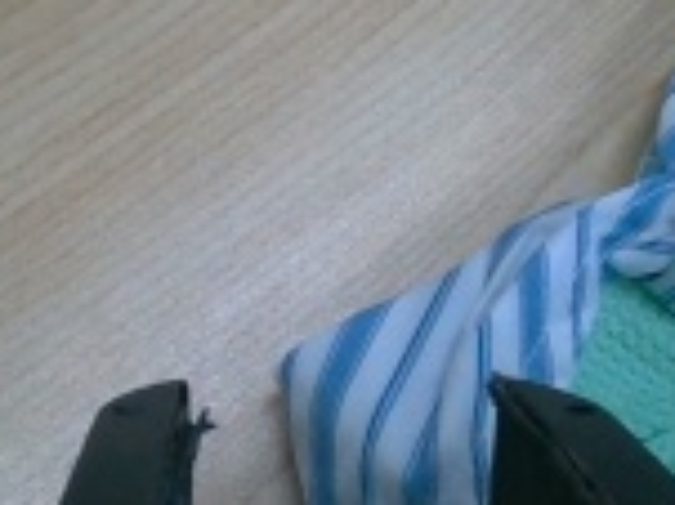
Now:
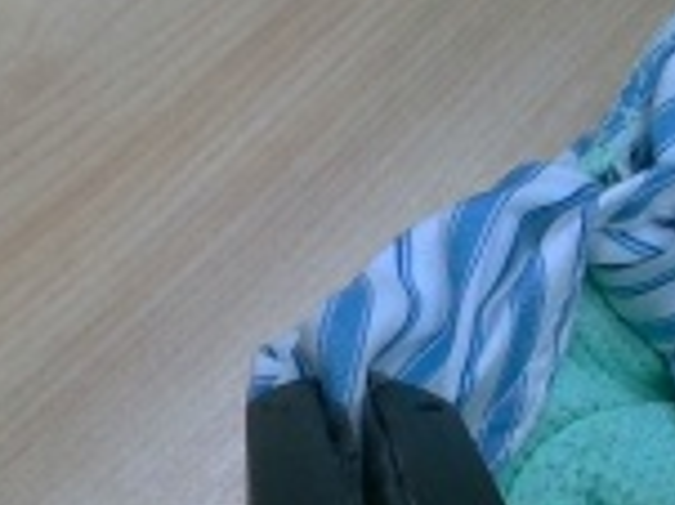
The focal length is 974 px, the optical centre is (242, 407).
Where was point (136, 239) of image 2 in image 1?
[155, 20]
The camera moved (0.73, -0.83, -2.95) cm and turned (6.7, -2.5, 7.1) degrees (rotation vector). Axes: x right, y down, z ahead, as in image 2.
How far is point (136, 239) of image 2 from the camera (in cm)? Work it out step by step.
Match in image 1: (155, 20)
Lens distortion: small
With the camera's turn undone = (155, 20) rotated by (-6.7, 2.5, -7.1) degrees = (162, 158)
Parallax in y = 158 - 239 = -81 px
Pixels from centre = 158 - 407 = -249 px
Depth = (focal length * move down - pixels from centre * move ahead) / parallax = (974 * (-0.83) - (-249) * (-2.95)) / (-81) = (-808.42 - 734.55) / (-81) = -1542.97 / (-81) = 19.0 cm
